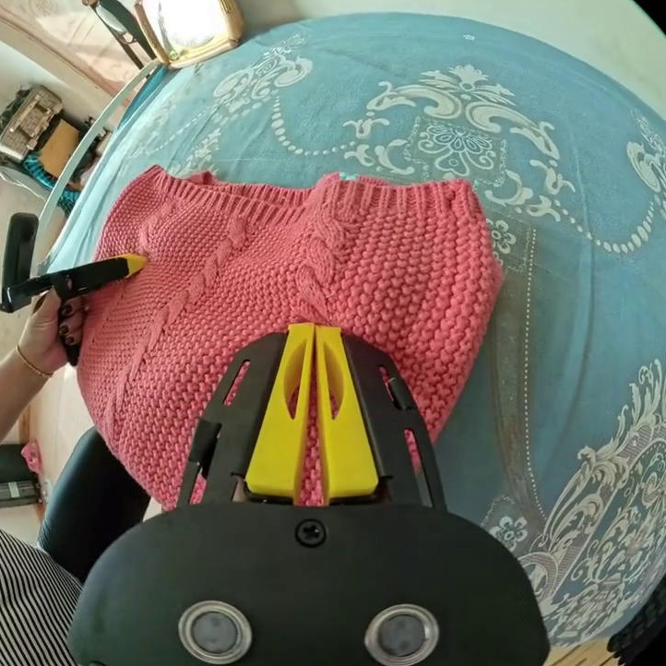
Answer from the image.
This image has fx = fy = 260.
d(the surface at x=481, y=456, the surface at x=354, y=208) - 22.1 centimeters
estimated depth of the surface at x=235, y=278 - 22.2 centimeters
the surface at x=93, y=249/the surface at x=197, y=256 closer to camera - the surface at x=197, y=256
